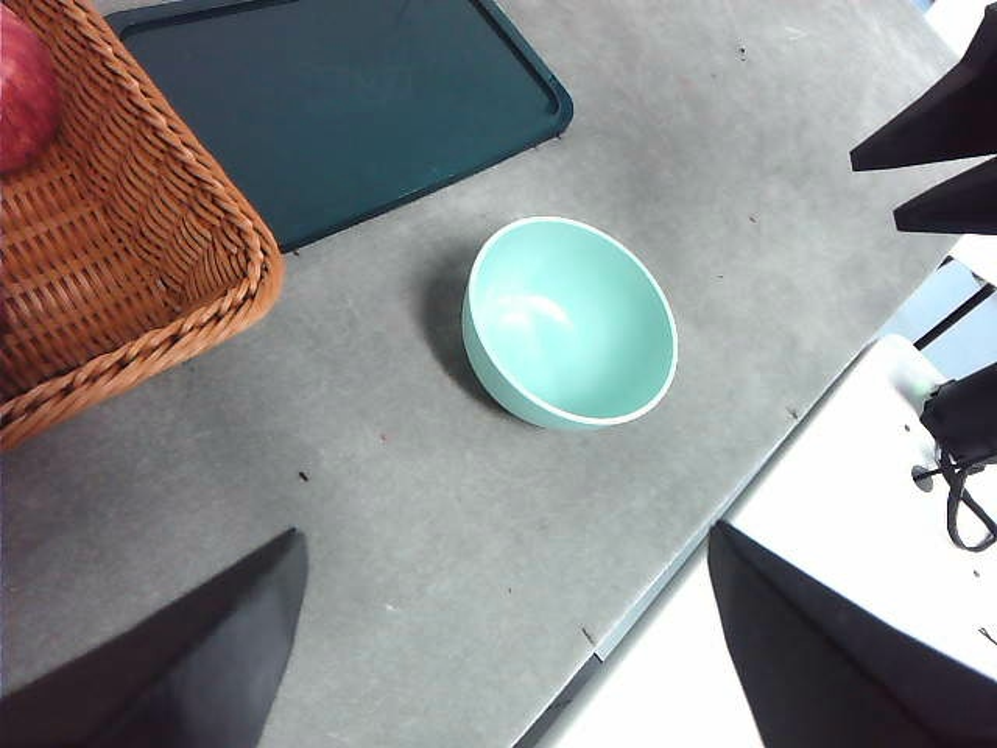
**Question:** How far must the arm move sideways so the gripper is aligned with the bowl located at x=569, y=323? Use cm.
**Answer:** 3.4 to the right

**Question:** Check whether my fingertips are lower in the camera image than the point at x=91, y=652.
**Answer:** no

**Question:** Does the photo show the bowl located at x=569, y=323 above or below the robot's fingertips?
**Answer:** above

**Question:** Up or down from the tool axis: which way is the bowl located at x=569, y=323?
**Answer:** down

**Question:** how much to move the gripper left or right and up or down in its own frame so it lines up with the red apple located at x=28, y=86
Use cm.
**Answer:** 19.4 to the left, then 8.0 up

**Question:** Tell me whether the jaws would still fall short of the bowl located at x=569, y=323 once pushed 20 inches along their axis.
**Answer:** no

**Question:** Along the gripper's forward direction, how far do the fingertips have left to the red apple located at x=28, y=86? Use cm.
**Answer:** 20.0

